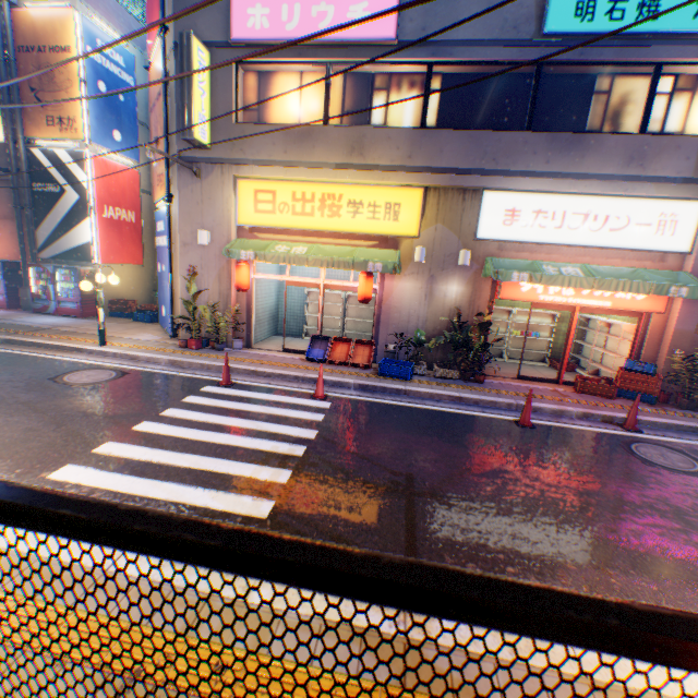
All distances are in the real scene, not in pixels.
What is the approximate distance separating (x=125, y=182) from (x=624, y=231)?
62.4 feet

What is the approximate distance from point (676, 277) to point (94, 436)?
44.9 feet

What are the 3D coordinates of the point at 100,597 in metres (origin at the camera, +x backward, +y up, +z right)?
(-2.99, -2.13, -2.13)

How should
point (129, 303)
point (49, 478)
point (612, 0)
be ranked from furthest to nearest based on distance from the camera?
1. point (129, 303)
2. point (612, 0)
3. point (49, 478)

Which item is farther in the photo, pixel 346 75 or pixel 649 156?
pixel 346 75

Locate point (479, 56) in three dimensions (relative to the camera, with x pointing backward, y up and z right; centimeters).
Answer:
(-892, 749, 333)

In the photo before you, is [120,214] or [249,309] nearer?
[249,309]

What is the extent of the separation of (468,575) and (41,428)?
7760mm

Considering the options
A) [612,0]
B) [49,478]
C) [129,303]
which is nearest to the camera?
[49,478]

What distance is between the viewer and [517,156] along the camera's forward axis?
9.25 m

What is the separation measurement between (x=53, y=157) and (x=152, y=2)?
703 centimetres

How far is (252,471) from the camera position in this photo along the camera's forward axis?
5.31 meters

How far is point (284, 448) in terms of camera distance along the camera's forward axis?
6047 millimetres

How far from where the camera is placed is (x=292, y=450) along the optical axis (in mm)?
6000

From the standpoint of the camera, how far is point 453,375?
10211 millimetres

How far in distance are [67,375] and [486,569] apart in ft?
32.4

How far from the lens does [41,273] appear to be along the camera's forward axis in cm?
1482

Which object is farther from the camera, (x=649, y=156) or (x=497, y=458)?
(x=649, y=156)

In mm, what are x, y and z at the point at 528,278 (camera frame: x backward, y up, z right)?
(-9148, 1844, 4703)

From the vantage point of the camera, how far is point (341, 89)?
399 inches

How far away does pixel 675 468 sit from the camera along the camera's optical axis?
6.51 meters

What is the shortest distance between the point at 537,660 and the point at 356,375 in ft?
24.3

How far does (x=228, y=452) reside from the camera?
19.0ft
